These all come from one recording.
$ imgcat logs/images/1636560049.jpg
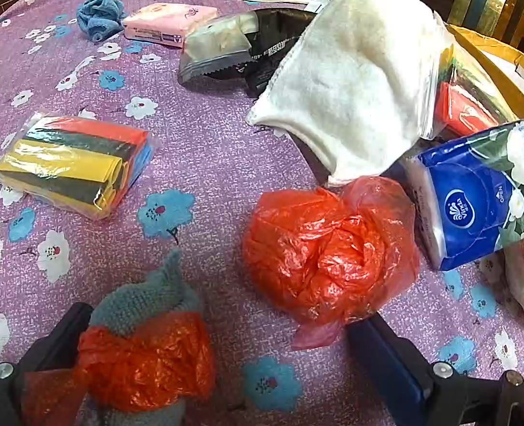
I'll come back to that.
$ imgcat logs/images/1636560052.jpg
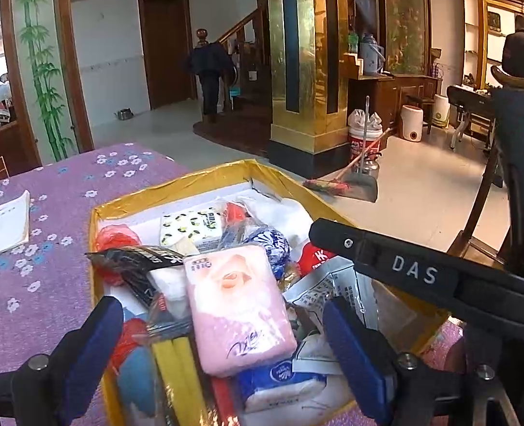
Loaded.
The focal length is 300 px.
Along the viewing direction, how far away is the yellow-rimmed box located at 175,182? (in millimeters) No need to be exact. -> 367 millimeters
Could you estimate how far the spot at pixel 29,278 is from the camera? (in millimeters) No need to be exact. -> 269 millimeters
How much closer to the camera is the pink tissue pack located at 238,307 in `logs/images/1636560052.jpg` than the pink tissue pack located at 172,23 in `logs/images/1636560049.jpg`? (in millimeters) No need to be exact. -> 38 millimeters
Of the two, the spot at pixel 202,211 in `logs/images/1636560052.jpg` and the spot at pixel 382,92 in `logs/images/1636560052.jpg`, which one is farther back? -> the spot at pixel 382,92 in `logs/images/1636560052.jpg`
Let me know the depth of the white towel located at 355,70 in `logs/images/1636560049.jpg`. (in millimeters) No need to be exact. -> 130 millimeters
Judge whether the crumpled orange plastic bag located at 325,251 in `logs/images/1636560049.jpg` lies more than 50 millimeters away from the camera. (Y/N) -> Y
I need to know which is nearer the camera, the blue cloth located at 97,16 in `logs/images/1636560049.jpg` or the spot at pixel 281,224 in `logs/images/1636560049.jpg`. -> the spot at pixel 281,224 in `logs/images/1636560049.jpg`
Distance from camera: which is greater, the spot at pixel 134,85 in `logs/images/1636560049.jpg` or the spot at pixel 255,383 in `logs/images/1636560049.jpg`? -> the spot at pixel 134,85 in `logs/images/1636560049.jpg`
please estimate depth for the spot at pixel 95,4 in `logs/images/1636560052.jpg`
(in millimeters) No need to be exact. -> 3100 millimeters
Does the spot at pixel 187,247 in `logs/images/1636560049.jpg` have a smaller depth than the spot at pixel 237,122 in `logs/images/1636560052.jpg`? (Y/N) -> Y
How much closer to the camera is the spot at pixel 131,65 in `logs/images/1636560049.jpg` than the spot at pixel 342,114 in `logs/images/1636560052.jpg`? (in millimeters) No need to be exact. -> 2002 millimeters
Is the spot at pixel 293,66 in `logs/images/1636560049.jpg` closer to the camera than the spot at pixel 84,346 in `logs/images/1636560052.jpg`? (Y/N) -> N
